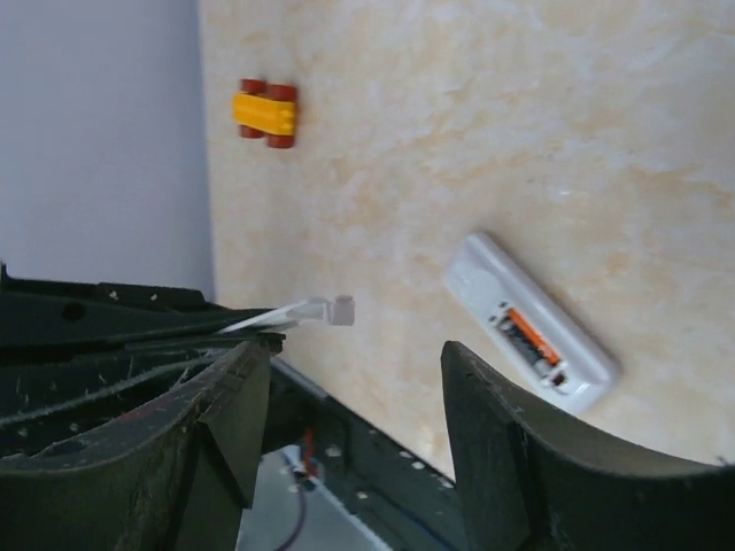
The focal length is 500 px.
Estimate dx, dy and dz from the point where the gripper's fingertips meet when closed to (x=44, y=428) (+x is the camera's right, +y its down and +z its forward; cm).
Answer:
(-11.5, 3.5, 3.2)

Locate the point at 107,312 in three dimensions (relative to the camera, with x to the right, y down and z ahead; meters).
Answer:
(-0.100, 0.014, 0.190)

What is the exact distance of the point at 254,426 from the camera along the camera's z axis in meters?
0.125

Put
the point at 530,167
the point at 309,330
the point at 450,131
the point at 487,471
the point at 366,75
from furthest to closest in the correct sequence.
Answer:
the point at 309,330, the point at 366,75, the point at 450,131, the point at 530,167, the point at 487,471

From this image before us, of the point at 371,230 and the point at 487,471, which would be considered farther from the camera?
the point at 371,230

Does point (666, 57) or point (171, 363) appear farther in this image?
point (666, 57)

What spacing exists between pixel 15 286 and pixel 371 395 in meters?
0.336

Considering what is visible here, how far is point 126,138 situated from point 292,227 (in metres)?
0.317

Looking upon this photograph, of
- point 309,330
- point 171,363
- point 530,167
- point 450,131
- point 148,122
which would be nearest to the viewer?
point 171,363

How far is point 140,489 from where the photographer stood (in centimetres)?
6.2

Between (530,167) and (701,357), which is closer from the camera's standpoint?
(701,357)

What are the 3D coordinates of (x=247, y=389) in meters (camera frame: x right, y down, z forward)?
(-0.028, 0.027, 0.116)

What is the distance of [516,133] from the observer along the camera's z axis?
0.316m

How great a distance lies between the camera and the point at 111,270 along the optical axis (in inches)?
28.16

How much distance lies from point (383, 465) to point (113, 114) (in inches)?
22.54

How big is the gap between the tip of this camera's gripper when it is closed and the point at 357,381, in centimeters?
36.0

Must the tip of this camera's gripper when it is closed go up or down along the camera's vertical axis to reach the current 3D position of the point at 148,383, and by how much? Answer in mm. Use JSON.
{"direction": "down", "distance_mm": 19}

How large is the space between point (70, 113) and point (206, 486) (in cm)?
70.1

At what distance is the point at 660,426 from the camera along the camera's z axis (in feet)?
0.896

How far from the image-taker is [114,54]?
0.653 m

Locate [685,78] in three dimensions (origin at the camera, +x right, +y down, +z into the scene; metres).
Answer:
(0.154, -0.095, 0.239)

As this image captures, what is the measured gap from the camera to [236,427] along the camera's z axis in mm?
107

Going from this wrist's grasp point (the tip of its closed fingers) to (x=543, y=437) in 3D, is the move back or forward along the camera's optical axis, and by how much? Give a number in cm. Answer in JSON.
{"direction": "back", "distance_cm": 7.3}

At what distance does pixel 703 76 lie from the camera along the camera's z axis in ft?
0.765

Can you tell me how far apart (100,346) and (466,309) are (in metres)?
0.237

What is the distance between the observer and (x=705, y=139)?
23.6cm

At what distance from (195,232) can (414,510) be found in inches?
20.98
